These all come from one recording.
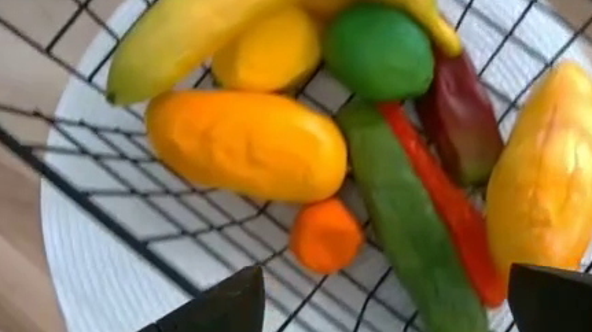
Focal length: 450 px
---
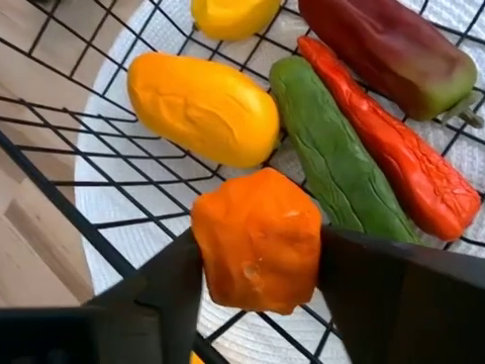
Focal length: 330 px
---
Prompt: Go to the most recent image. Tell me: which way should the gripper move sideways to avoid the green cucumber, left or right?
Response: left

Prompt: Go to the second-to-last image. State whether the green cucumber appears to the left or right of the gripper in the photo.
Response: right

